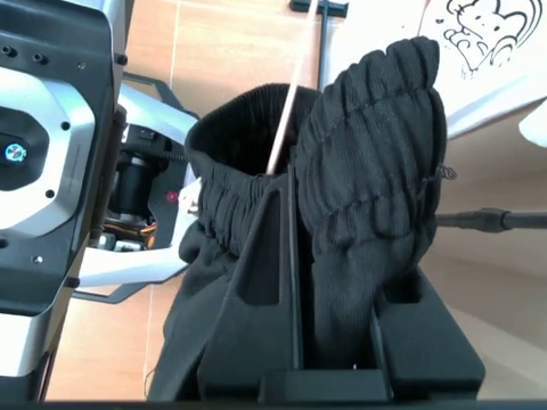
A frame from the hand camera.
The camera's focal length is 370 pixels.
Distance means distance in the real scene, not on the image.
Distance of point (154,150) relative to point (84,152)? 62.8 cm
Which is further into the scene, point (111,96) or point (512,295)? point (512,295)
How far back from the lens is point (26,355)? 30.0 cm
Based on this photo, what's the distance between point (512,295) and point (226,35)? 108.2 cm
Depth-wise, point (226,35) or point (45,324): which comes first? point (45,324)
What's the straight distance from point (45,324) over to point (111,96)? 21.3 cm
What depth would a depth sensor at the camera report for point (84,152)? 34.1 cm
